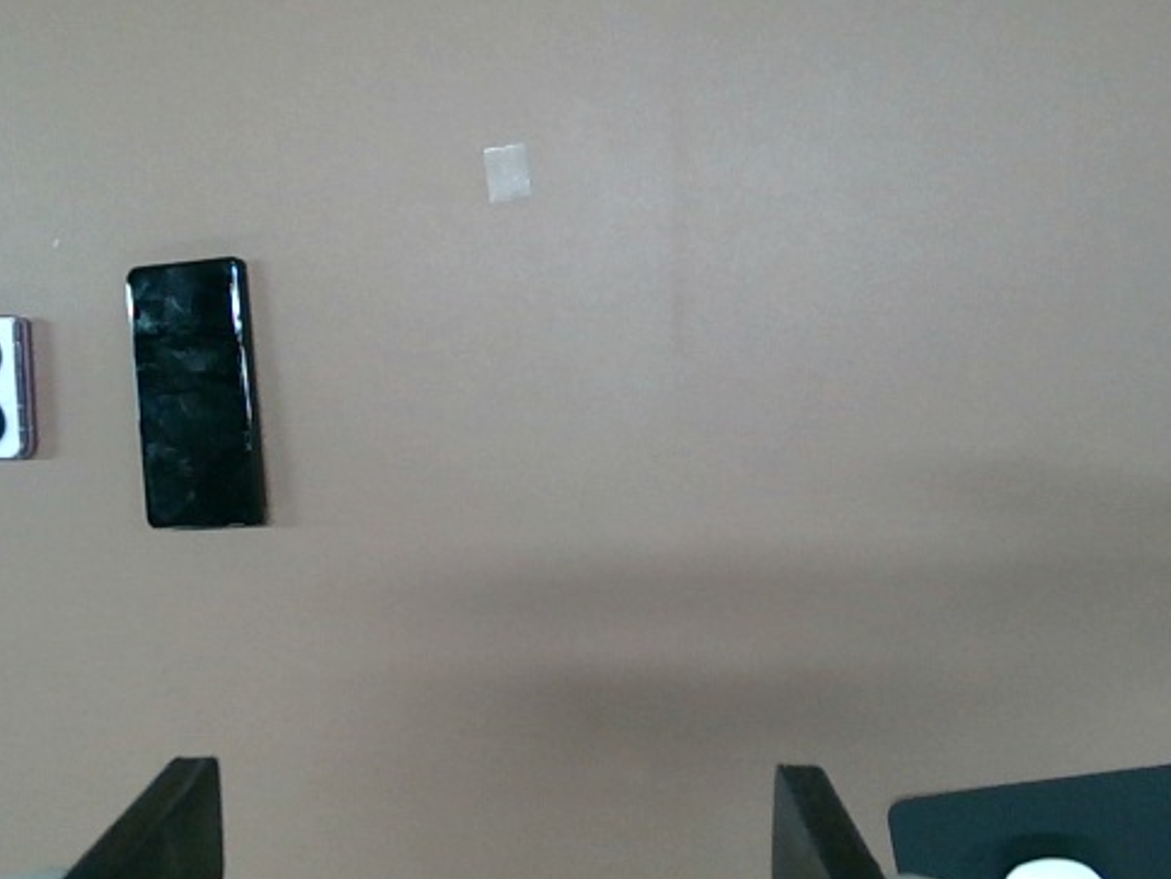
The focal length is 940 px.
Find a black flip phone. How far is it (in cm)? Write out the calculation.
Location: (194, 357)
Opposite edges: (185, 263), (208, 526)
Size in the image = sqrt((208 - 185)^2 + (526 - 263)^2) = 264 px
Physical size ≈ 15.6 cm
Depth = focal length * physical size / size in the image = 940 * 15.6 / 264 = 55.5 cm
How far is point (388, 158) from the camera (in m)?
0.533
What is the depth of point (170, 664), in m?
0.576
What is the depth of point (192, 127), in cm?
54.8
